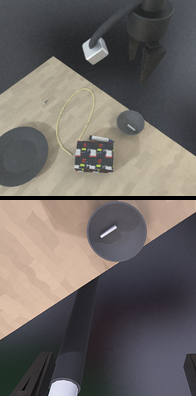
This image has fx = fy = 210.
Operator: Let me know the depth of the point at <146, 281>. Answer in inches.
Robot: ~46.8 in
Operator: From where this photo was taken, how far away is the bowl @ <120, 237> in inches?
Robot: ~15.1 in
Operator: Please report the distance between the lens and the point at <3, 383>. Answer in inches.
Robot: ~70.9 in
